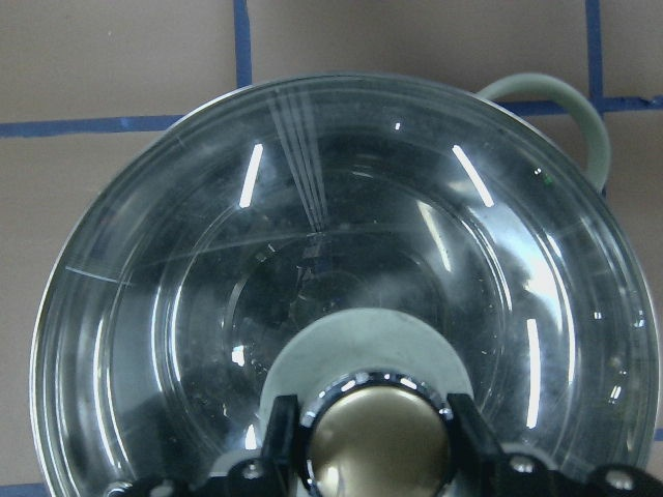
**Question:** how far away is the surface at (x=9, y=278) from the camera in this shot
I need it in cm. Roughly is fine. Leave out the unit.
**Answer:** 31

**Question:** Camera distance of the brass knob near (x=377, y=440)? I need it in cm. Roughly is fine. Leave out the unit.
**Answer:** 13

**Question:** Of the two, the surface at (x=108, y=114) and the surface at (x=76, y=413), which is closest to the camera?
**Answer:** surface at (x=76, y=413)

